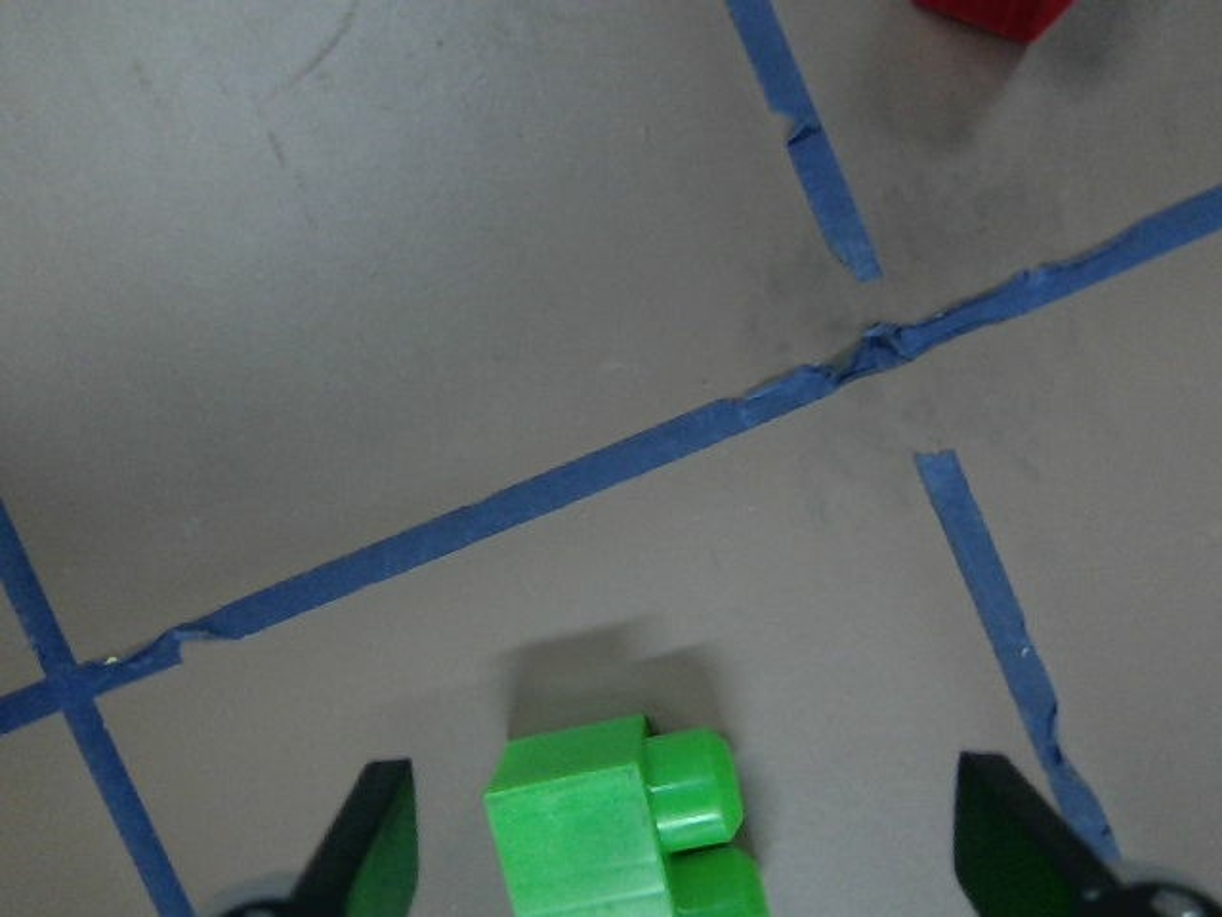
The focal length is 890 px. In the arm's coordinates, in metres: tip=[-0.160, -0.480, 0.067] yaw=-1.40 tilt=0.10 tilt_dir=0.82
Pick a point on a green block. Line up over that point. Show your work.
Green block: at (613, 816)
Going straight down, the gripper lands at: (678, 667)
Error right in the picture ~ -0.016 m
Error up in the picture ~ -0.026 m
Picture right, in the arm's axes = (cos(yaw), sin(yaw)) = (cos(-1.40), sin(-1.40)) = (0.170, -0.985)
Picture up, in the arm's axes = (-sin(yaw), cos(yaw)) = (0.985, 0.170)
Move = error right * picture right + error up * picture up = -0.016 * (0.170, -0.985) + (-0.026) * (0.985, 0.170) = (-0.028, 0.011) m
Target = tip + move = (-0.160, -0.480) + (-0.028, 0.011) = (-0.188, -0.469) m
Distance to move = sqrt((-0.028)**2 + 0.011**2) = 0.030 m
Lined up before the move (within 0.02 m)? 0.030 >= 0.02, so no
